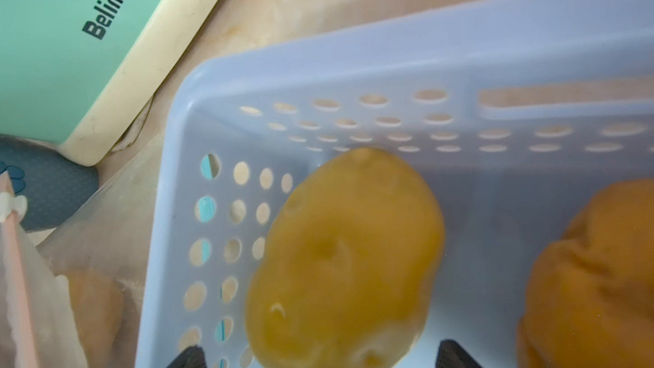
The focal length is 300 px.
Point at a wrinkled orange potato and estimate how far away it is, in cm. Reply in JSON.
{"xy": [339, 292], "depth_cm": 9.3}
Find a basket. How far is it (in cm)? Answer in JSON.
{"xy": [384, 84], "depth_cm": 7.5}
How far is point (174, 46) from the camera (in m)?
0.210
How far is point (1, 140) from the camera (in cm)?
22.0
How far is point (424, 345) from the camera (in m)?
0.128
